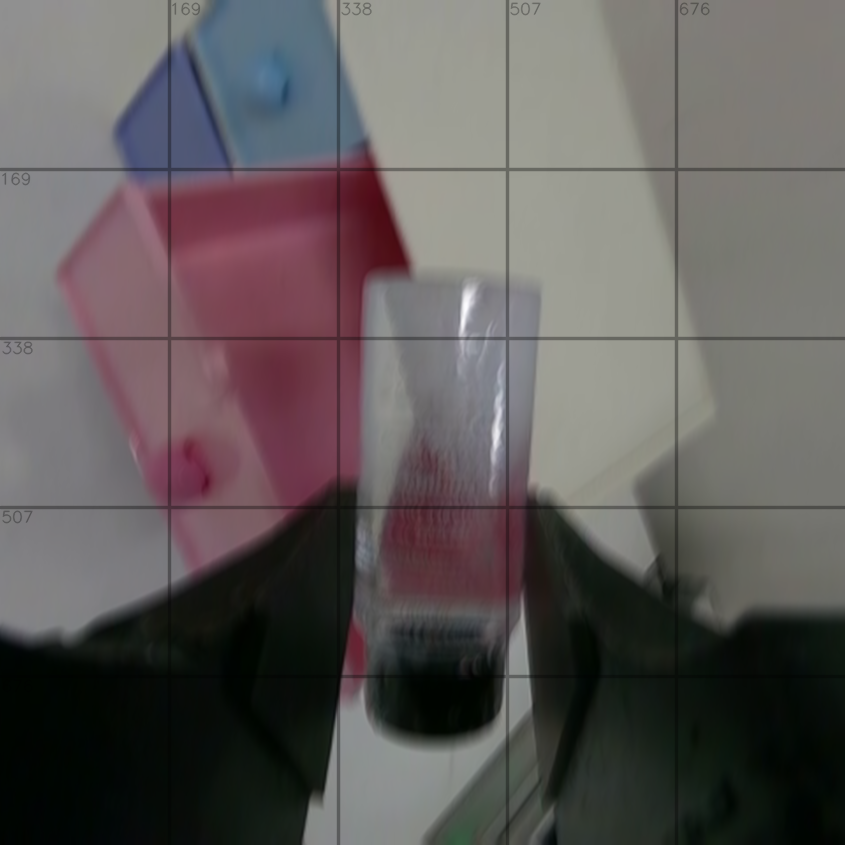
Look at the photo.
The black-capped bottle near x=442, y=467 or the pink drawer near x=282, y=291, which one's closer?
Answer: The black-capped bottle is closer.
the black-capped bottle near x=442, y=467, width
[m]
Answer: My estimate is 0.032 meters.
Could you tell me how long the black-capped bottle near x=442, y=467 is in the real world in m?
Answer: Probably 0.082 meters.
